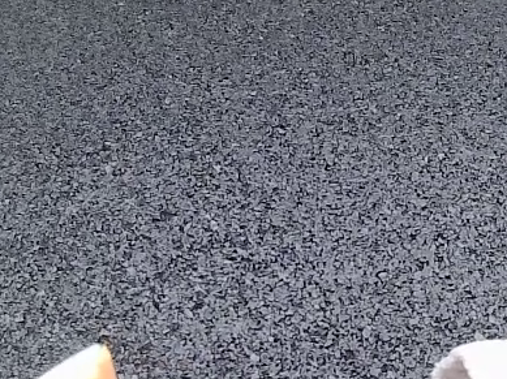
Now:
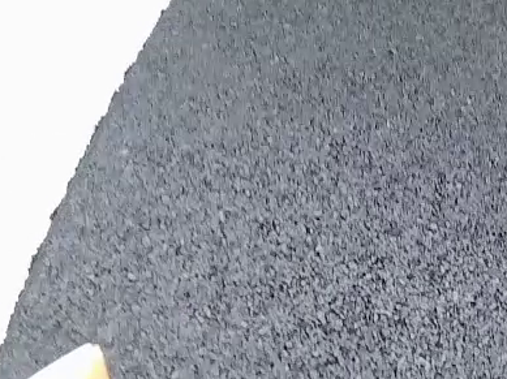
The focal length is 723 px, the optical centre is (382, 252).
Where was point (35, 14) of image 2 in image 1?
out of view
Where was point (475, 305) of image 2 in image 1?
[23, 323]
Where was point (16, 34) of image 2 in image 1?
out of view
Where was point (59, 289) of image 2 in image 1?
out of view
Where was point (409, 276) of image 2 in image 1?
out of view
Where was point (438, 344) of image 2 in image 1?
out of view
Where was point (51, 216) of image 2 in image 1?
out of view
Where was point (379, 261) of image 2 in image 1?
out of view
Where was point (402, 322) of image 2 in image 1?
out of view
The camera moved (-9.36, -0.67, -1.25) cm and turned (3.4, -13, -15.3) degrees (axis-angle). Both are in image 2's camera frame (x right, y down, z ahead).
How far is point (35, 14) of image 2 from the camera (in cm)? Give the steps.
In image 1: out of view, so can't triangulate
Depth: about 30.9 cm
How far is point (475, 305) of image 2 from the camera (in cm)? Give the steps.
In image 1: (23, 323)
Lens distortion: too large to triangulate
Depth: about 21.9 cm
